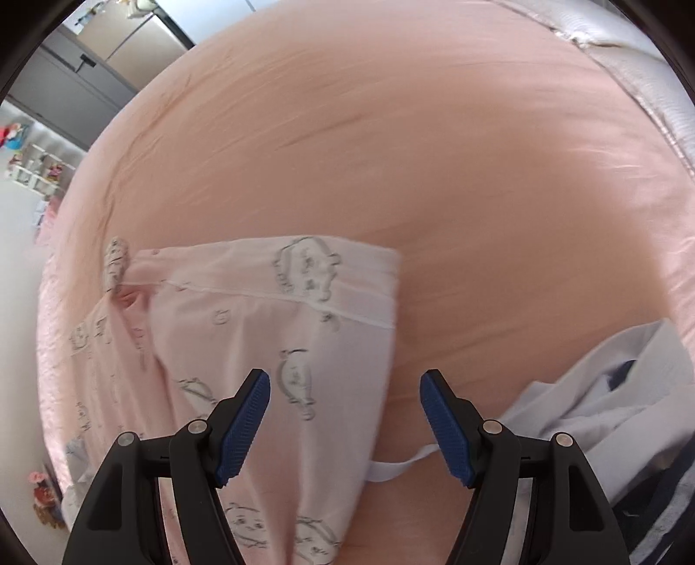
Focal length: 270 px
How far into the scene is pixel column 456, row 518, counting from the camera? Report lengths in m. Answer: 0.104
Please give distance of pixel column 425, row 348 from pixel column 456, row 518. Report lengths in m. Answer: 0.100
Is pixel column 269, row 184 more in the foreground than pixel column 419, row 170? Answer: No.
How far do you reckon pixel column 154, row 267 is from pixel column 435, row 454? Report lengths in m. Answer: 0.238
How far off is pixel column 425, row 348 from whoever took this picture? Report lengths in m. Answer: 0.130
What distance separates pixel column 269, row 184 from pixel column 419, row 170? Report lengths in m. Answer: 0.107
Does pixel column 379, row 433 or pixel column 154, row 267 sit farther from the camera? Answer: pixel column 154, row 267
